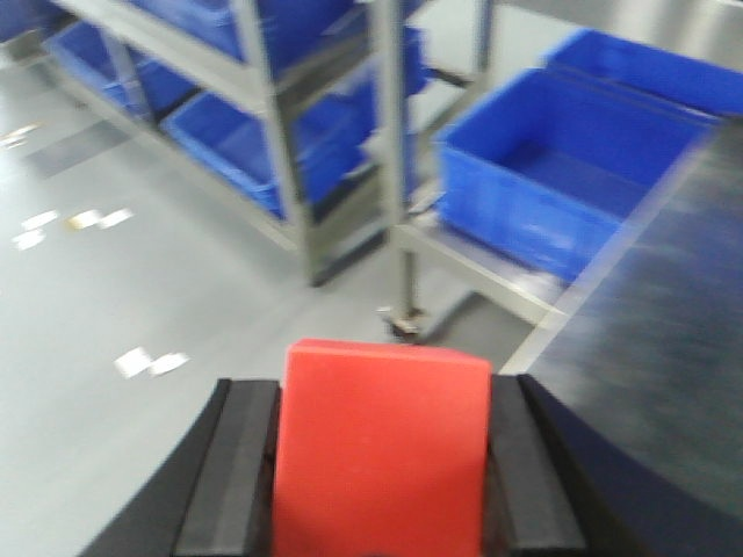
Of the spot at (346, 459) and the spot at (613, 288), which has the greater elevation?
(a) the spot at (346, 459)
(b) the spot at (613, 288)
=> a
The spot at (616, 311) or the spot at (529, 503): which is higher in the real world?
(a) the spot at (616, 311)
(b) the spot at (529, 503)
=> b
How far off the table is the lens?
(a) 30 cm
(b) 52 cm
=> a
